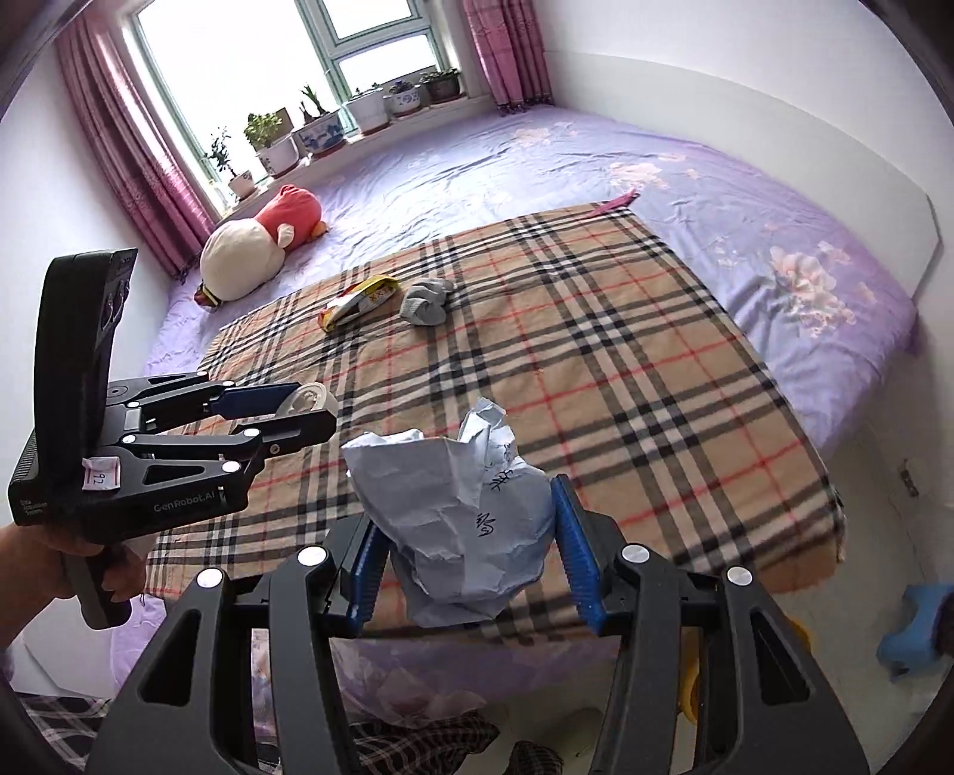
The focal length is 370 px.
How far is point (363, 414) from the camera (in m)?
0.25
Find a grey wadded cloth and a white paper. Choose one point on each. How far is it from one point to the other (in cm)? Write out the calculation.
Grey wadded cloth: pixel (422, 307), depth: about 28.4 cm
White paper: pixel (465, 512), depth: about 8.6 cm
Gap across the image: about 10.4 cm
Depth gap = 28.4 - 8.6 = 19.8 cm
Distance = sqrt(gap across the image^2 + depth gap^2) = sqrt(10.4^2 + 19.8^2) = 22.4 cm
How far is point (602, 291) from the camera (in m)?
0.27
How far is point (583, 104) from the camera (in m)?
1.27
